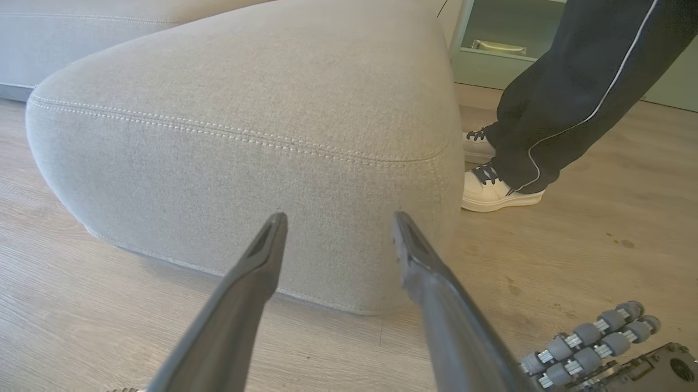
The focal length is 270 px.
Q: Need depth of the spot at pixel (202, 83) from the camera. A rough figure will do.
A: 29 cm
Q: Given the spot at pixel (96, 151) and the spot at pixel (605, 21), return the one closer to the camera.
A: the spot at pixel (96, 151)
Q: Could you figure out which of the spot at pixel (369, 188) and the spot at pixel (54, 361) is farther away?
A: the spot at pixel (54, 361)
Q: Estimate depth: the spot at pixel (571, 302). A rough figure will do.
A: 52 cm
Q: Find the depth of the spot at pixel (451, 293). A rough figure will do.
A: 7 cm
Q: What's the as-the-crow-flies distance from the spot at pixel (451, 293) to the spot at pixel (605, 21)? A rough figure will do.
A: 57 cm
